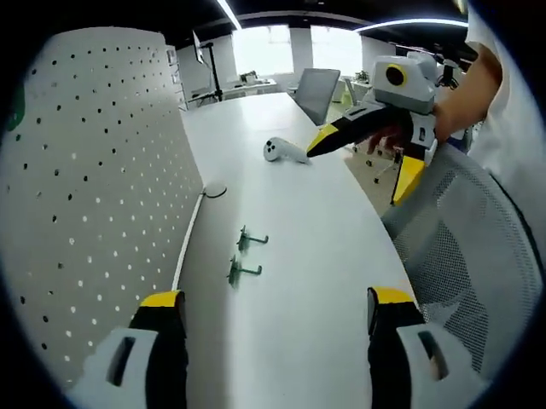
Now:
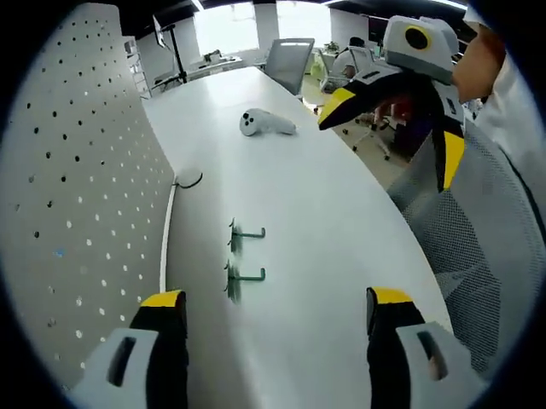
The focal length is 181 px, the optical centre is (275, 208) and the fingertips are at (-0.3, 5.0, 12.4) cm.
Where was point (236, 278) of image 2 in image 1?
[238, 269]
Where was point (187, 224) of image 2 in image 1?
[207, 227]
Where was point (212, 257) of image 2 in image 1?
[222, 260]
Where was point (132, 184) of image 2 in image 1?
[159, 186]
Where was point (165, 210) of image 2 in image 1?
[191, 214]
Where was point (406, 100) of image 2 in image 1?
[398, 132]
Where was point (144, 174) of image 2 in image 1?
[170, 178]
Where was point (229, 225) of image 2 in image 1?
[241, 230]
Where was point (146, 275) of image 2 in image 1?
[164, 270]
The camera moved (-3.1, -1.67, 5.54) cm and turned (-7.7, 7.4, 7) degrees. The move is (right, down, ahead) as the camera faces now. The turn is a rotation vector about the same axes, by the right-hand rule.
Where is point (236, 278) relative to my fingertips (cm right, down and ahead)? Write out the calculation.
Same point in image 1: (238, 269)
Lens distortion: small
With the camera's turn undone = (238, 269) rotated by (7.7, -7.4, -7) degrees = (221, 250)
Shift in y = 250 - 278 = -28 px
Pixels from centre = 250 - 208 = 42 px
Depth = (focal length × move down - pixels from centre × move ahead) / shift = (181 × (-1.67) - 42 × 5.54) / (-28) = (-302.27 - 232.68) / (-28) = -534.95 / (-28) = 19.1 cm
Right of the camera ≈ -4.4 cm
Down from the camera ≈ 7.9 cm
Offset = (right, down, depth) - fingertips = (-4.4, 7.9, 19.1) - (-0.3, 5.0, 12.4) = (-4.1, 2.9, 6.7) cm
Would the fingertips close on that exact spot? no
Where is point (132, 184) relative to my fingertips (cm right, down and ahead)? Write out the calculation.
Same point in image 1: (159, 186)
Lens distortion: too large to triangulate
Depth by eye ≈ 17.0 cm
Right of the camera ≈ -17.7 cm
Down from the camera ≈ -3.0 cm
Offset = (right, down, depth) - fingertips = (-17.7, -3.0, 17.0) - (-0.3, 5.0, 12.4) = (-17.4, -8.0, 4.6) cm
Would the fingertips close on that exact spot? no
